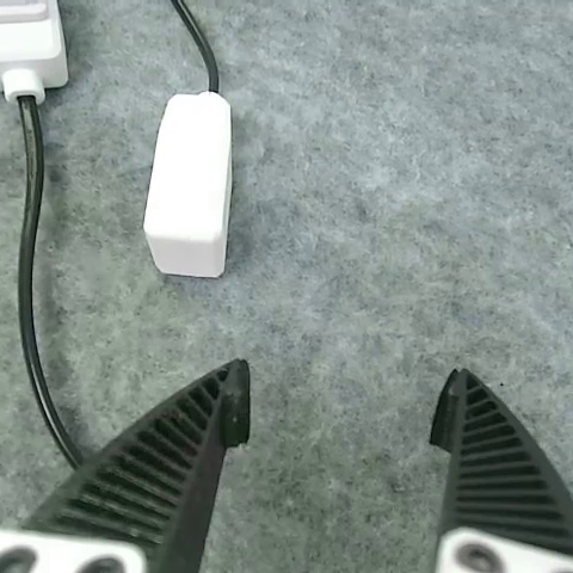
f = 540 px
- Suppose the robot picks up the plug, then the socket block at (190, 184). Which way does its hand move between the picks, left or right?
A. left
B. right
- B
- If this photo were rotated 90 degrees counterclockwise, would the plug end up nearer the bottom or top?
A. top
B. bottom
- B
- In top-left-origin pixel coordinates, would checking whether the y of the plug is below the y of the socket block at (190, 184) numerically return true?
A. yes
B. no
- A
